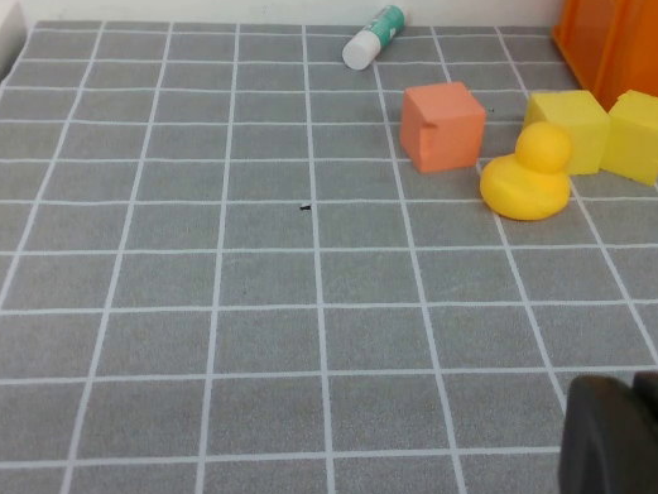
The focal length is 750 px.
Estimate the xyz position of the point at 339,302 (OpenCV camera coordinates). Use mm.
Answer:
(5, 26, 358)

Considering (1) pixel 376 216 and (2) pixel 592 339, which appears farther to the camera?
(1) pixel 376 216

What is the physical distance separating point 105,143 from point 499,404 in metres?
0.279

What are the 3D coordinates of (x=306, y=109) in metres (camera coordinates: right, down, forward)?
(-0.015, -0.090, 0.489)

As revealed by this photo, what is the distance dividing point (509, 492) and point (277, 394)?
0.099 metres

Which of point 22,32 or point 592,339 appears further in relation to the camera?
point 22,32

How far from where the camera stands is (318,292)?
36.3cm

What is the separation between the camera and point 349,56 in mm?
528

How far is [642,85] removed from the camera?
459 mm

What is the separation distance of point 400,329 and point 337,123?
0.178 metres

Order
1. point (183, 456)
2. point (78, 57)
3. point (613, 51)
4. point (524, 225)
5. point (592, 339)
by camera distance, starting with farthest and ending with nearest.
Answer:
point (78, 57)
point (613, 51)
point (524, 225)
point (592, 339)
point (183, 456)

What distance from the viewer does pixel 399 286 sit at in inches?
14.46

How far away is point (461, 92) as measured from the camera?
16.96 inches

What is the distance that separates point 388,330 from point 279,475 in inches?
3.41

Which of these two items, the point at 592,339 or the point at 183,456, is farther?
the point at 592,339

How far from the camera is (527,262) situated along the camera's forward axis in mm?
381

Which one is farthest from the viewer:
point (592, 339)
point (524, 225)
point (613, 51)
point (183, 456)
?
point (613, 51)

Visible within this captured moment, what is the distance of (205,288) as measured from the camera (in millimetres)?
364

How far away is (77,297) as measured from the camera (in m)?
0.359

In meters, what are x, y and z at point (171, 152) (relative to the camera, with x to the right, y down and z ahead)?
(-0.094, -0.056, 0.450)

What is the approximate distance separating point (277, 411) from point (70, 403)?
85mm

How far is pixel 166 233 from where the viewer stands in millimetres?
395

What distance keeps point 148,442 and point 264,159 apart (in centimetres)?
19.7
